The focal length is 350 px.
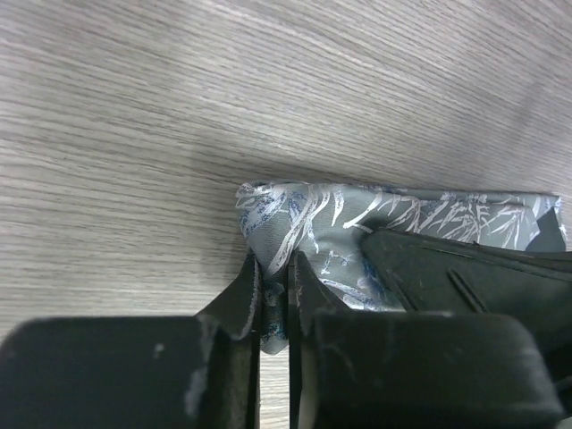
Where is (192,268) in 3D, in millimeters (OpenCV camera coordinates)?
(-42, 23, 157)

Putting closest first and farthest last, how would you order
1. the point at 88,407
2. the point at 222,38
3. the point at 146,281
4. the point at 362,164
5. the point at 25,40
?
the point at 88,407 → the point at 25,40 → the point at 222,38 → the point at 146,281 → the point at 362,164

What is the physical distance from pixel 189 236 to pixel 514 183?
0.198 m

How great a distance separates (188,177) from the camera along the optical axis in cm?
14.2

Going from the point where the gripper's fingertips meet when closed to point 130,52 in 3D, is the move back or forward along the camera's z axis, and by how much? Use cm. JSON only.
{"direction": "back", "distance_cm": 3.0}

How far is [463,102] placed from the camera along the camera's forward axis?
18.0cm

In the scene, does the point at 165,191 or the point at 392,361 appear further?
the point at 165,191

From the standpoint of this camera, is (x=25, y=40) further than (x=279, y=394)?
No

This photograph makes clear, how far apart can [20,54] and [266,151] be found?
0.089 metres

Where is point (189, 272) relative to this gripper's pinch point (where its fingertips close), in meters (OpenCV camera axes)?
(-0.040, 0.007, 0.008)

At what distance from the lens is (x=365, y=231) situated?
0.160 metres

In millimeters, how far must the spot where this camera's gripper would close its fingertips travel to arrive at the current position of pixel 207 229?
34

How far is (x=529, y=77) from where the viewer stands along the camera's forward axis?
0.626ft

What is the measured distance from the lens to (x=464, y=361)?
32 mm

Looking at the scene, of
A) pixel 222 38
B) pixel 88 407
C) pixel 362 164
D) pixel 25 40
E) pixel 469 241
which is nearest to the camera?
pixel 88 407

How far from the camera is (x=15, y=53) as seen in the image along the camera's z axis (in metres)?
0.108

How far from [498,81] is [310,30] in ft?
0.368

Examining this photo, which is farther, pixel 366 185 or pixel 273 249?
pixel 366 185

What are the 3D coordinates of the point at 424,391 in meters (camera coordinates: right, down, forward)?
(0.012, 0.015, 0.030)

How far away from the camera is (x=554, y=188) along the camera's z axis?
0.235 metres

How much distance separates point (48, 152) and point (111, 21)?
4.9cm

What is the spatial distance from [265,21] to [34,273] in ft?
0.427

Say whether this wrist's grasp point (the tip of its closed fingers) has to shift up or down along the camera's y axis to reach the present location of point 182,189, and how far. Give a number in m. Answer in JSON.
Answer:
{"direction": "up", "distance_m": 0.029}

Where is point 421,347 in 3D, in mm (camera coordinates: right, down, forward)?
(13, 12, 33)

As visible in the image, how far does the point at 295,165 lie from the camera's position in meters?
0.158

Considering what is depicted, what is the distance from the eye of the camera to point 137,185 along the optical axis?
13.5 centimetres

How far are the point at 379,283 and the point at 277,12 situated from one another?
0.397 feet
